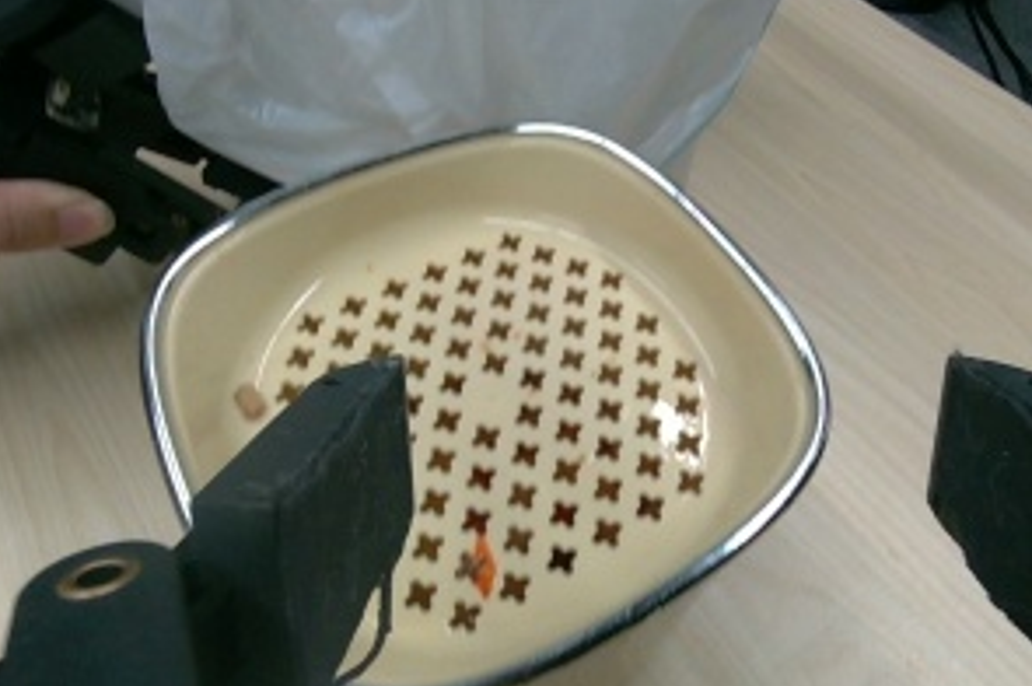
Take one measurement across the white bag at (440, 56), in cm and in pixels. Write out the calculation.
Actual size ≈ 18.6 cm
Edges: (155, 56), (750, 56)
Size in pixels = 750 - 155 = 595 px
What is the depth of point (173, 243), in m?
0.281
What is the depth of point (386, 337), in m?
0.210
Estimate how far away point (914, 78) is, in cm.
47.7
